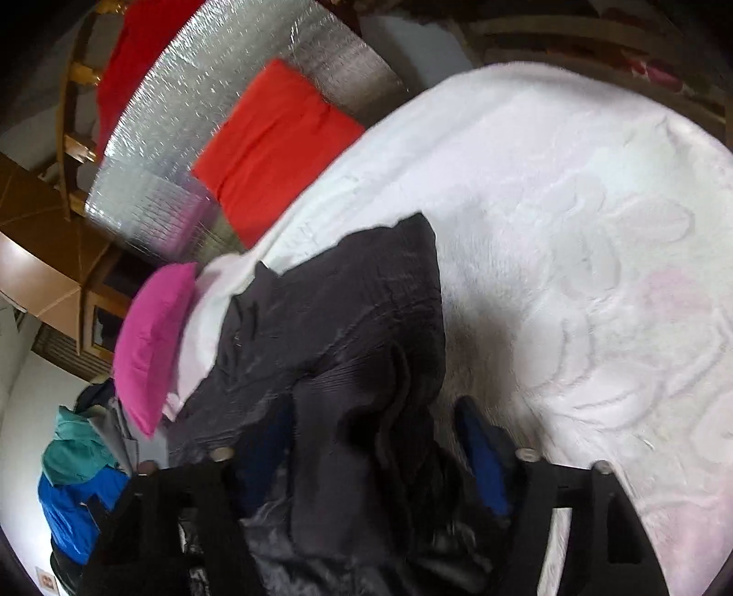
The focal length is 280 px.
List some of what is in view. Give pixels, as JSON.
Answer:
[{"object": "jacket", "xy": [348, 298]}]

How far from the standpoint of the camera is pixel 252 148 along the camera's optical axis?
522mm

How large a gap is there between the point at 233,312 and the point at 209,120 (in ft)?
1.95

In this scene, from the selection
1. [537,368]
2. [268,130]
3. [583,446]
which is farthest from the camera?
[268,130]

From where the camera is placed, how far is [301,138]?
49.0 centimetres

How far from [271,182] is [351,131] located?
0.663 ft

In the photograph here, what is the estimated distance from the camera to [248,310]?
1.155 ft

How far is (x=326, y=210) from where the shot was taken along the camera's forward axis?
14.68 inches

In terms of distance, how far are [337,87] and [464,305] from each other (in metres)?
0.72

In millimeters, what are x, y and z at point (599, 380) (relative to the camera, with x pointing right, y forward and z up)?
(111, 101, -29)

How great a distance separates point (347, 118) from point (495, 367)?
59.3cm

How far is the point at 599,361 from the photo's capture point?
0.10 m

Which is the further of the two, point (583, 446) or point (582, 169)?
point (582, 169)

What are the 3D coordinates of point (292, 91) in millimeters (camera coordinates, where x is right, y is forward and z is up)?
(-181, 463, 525)

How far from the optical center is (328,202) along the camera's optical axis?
0.38m

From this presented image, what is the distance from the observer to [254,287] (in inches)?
14.56

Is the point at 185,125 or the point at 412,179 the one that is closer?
the point at 412,179

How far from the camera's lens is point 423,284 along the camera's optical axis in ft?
0.51
